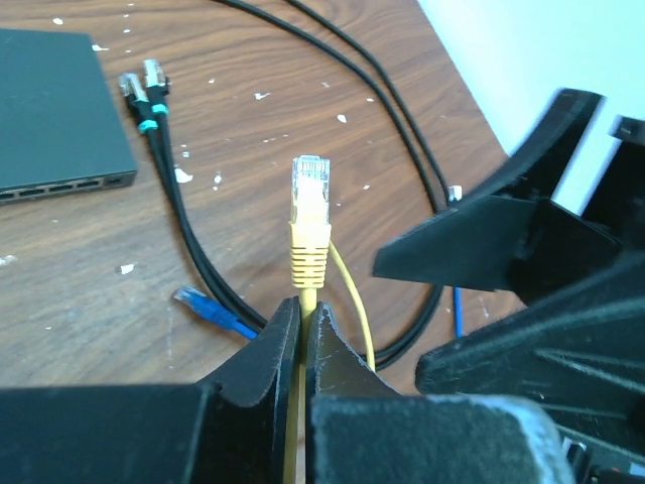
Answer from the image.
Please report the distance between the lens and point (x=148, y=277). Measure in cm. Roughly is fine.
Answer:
about 26cm
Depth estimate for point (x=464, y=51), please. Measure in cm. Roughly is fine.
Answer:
about 62cm
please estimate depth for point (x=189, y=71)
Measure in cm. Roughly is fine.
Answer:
about 32cm
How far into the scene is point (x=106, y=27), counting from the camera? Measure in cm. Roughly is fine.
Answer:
about 29cm
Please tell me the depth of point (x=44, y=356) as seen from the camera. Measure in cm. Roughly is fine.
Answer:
about 22cm
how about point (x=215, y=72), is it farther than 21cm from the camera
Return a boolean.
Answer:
true
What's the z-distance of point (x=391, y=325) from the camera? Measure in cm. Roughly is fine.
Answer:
about 36cm
